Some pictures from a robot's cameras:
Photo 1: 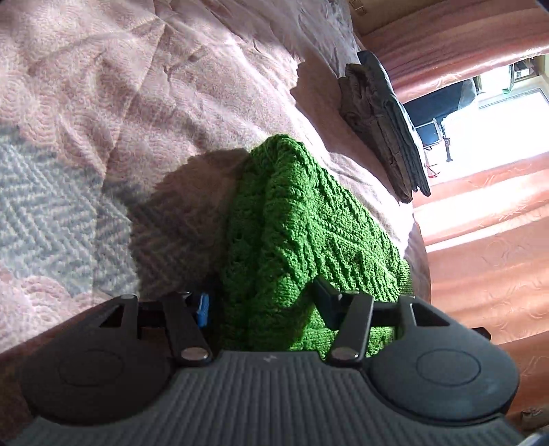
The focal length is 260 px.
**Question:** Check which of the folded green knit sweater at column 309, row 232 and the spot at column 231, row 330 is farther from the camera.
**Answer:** The folded green knit sweater at column 309, row 232 is the farther one.

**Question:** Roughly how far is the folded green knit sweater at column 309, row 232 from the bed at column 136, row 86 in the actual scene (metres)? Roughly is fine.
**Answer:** Somewhere around 0.15 m.

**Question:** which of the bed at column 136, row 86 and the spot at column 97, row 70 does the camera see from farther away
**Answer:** the bed at column 136, row 86

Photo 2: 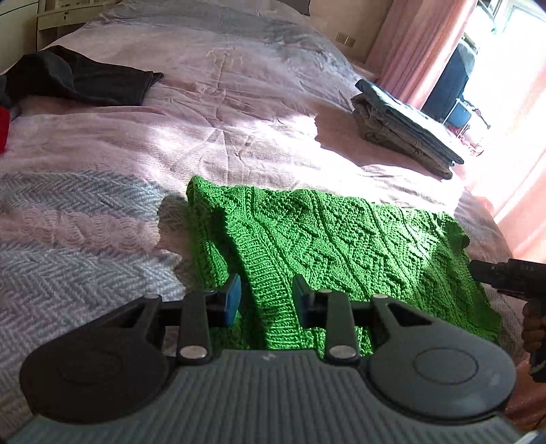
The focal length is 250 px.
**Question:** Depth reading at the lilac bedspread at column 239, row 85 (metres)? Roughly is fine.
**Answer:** That's 0.54 m.

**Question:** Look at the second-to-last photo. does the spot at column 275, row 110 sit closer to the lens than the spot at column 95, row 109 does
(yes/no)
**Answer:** No

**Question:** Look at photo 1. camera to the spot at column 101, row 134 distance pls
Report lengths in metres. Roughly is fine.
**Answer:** About 0.12 m from the camera.

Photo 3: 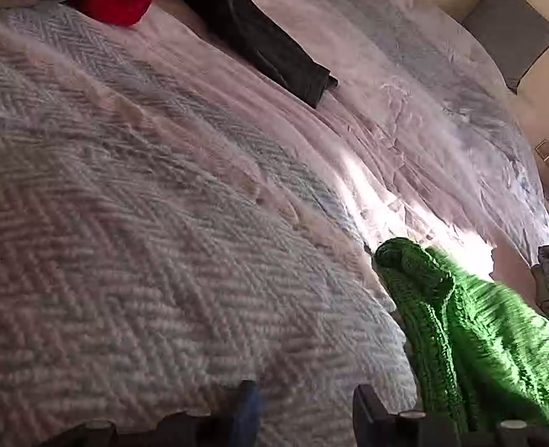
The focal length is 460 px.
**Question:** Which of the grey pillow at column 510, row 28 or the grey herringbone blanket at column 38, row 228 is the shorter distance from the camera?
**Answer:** The grey herringbone blanket is in front.

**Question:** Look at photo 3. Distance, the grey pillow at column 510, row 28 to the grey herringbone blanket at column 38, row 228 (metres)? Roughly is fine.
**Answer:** I get 2.17 m.

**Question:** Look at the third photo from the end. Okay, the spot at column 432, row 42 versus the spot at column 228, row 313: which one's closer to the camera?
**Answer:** The spot at column 228, row 313 is nearer.

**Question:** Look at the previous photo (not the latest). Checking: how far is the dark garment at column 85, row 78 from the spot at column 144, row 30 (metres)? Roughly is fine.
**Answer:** They're about 0.60 m apart.

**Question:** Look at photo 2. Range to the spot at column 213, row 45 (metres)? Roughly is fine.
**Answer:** Depth: 0.74 m.

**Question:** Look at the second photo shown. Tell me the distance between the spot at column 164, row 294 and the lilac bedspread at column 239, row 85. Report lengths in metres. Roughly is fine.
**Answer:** About 0.53 m, straight-line.

